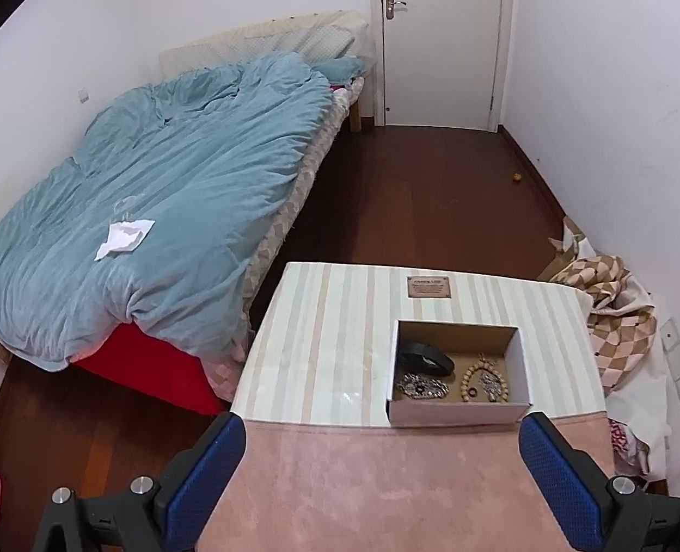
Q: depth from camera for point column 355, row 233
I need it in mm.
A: Approximately 1435 millimeters.
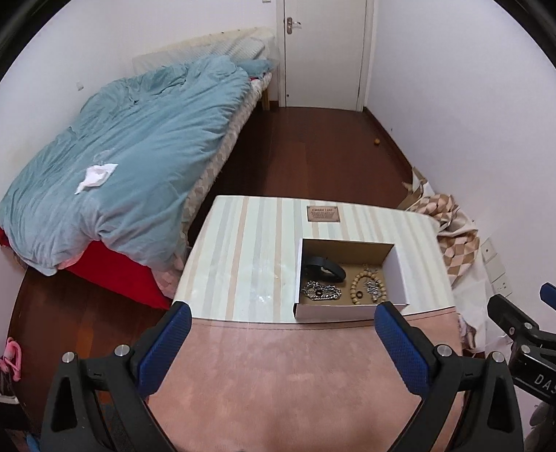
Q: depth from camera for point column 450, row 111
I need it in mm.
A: Approximately 786 millimeters.
